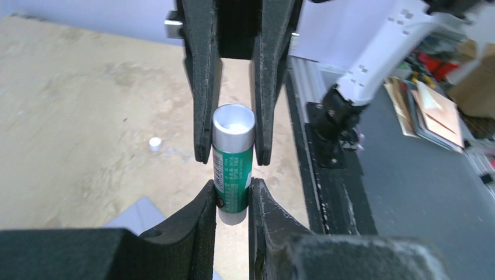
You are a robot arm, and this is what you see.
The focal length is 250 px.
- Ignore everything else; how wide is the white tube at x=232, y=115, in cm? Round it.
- 2 centimetres
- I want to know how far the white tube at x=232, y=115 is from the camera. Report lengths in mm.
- 103 millimetres
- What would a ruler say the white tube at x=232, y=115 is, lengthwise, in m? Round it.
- 0.05 metres
